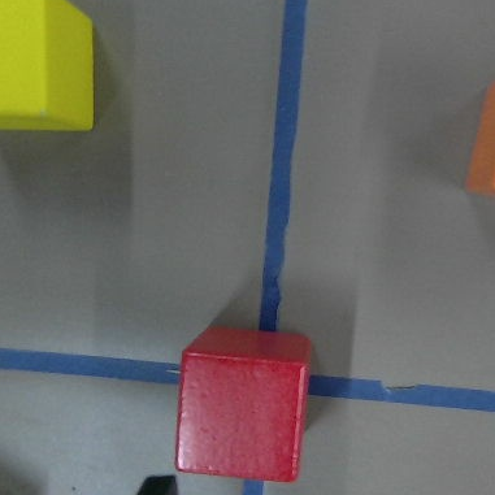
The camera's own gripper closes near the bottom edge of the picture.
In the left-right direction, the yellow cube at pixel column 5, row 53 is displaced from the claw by 12.6 centimetres left.
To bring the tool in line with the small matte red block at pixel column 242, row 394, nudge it left.
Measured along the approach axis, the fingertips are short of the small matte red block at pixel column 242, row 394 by 7.4 centimetres.
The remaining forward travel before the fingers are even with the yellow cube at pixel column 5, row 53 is 7.7 centimetres.
